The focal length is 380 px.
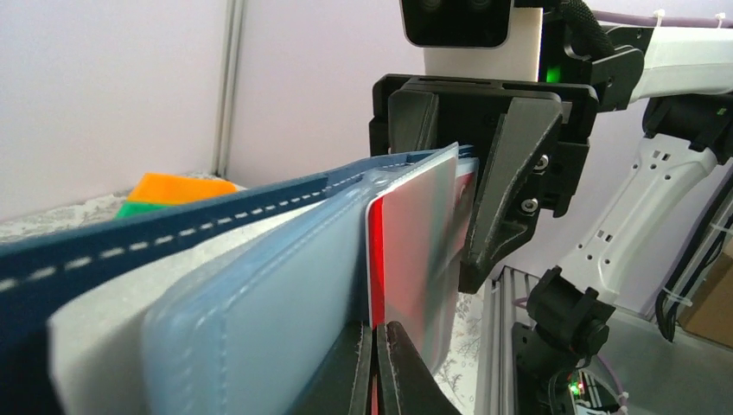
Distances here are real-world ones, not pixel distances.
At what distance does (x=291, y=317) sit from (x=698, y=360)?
0.859 m

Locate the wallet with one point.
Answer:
(217, 259)

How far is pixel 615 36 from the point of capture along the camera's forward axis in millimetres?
239

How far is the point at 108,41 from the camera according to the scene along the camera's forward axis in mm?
596

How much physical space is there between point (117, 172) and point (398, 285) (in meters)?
0.764

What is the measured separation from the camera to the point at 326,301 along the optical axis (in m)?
0.078

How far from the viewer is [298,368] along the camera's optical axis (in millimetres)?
72

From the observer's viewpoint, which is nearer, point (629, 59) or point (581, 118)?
point (581, 118)

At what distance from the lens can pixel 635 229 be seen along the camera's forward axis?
0.414 meters

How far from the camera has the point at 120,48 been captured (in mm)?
620

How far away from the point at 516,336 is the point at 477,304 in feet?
0.289

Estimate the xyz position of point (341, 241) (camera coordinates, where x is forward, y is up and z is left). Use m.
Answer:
(0.081, -0.008, 0.006)

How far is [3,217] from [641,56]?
78.5 cm

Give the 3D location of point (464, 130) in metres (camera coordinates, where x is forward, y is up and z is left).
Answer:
(0.167, 0.034, -0.043)

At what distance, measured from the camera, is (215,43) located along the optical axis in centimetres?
81.2

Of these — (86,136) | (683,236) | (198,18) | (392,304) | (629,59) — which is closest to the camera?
(392,304)

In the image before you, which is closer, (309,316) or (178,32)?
(309,316)

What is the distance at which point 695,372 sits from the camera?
1.986 feet
